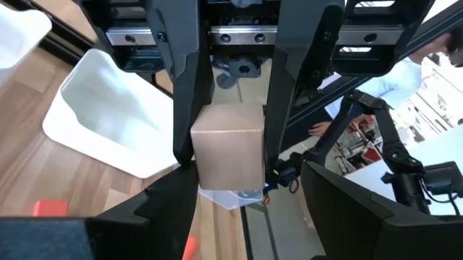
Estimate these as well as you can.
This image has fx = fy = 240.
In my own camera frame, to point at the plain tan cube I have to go up.
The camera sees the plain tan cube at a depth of 10 cm.
